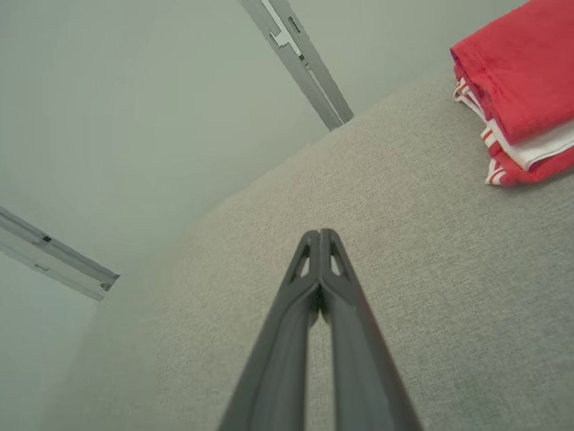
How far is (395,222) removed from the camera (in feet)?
0.820

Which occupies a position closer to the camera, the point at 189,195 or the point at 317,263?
the point at 317,263

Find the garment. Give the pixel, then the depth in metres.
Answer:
(567, 78), 0.176 metres

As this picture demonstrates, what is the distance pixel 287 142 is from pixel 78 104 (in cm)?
53.0

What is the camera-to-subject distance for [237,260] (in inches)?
14.58

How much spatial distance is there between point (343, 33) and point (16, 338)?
1131 mm

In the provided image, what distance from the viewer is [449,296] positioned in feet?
0.617

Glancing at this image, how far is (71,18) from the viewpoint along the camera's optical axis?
2.062 feet

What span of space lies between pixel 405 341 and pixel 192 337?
23.7 centimetres

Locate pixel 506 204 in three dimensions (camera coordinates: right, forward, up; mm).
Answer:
(157, 199, 8)

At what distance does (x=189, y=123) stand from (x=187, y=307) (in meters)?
0.553

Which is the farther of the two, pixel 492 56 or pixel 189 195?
pixel 189 195

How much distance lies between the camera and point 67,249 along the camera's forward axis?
3.560ft

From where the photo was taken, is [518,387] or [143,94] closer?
[518,387]

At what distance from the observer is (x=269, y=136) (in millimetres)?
800

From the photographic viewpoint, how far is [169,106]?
0.755 metres

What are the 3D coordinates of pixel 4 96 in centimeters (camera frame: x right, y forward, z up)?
(-69.4, 74.0, 29.2)

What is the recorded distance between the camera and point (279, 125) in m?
0.779
